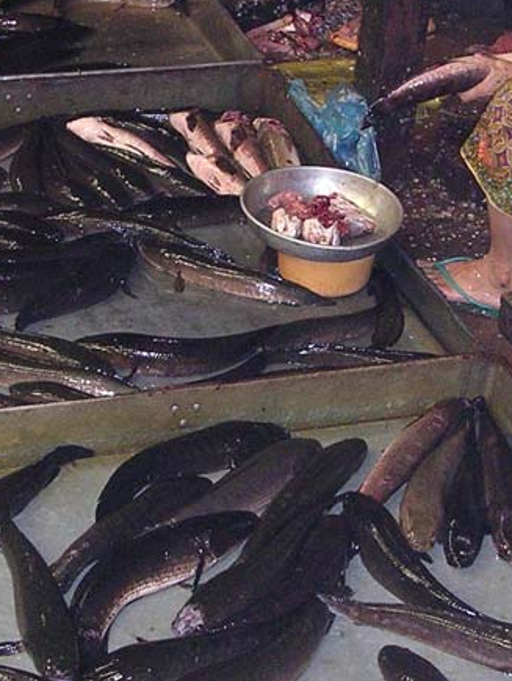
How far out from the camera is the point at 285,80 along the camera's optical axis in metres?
5.54

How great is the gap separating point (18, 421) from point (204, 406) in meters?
0.49

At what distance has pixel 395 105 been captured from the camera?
543cm

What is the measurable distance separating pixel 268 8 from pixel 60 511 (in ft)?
11.0

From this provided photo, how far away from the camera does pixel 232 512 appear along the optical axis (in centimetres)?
377

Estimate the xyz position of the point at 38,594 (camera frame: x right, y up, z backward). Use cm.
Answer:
(-50, -59, -347)

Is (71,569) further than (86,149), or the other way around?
(86,149)

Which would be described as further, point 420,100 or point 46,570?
point 420,100

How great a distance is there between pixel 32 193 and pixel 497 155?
1.59 m

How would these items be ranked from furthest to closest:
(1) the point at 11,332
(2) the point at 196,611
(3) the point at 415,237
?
1. (3) the point at 415,237
2. (1) the point at 11,332
3. (2) the point at 196,611

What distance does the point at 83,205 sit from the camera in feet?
16.2

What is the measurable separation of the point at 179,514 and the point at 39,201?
1.61 metres

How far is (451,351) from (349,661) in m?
1.26

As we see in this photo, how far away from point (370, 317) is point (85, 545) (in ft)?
4.33

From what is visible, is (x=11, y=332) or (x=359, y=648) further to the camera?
(x=11, y=332)

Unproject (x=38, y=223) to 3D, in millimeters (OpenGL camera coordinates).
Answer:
(-708, 383, -4852)

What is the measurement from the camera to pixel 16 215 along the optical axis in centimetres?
488

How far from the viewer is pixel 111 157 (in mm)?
5284

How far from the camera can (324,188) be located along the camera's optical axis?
16.1 ft

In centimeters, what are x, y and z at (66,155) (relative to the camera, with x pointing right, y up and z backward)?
(-67, 65, -526)

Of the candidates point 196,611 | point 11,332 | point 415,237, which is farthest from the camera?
point 415,237

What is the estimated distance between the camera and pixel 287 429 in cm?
414

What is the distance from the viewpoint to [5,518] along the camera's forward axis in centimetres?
371
